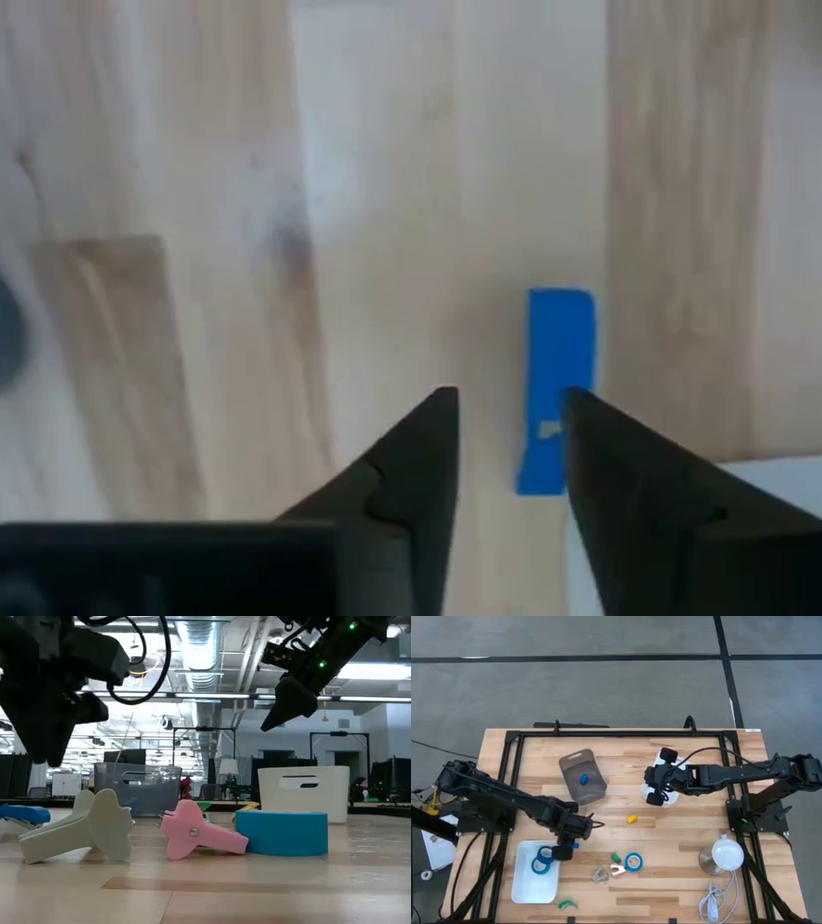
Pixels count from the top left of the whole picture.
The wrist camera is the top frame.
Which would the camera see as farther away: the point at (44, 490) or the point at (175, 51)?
the point at (44, 490)

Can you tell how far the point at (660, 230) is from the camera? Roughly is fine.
6 in

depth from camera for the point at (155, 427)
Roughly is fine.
7 in

